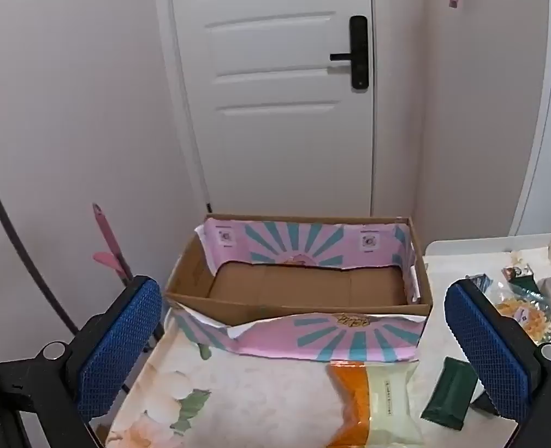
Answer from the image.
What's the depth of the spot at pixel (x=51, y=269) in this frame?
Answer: Roughly 735 millimeters.
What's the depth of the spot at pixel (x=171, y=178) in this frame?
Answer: Roughly 1341 millimeters.
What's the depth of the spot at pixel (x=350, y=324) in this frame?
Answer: Roughly 356 millimeters.
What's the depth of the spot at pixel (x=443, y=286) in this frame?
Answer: Roughly 470 millimeters.
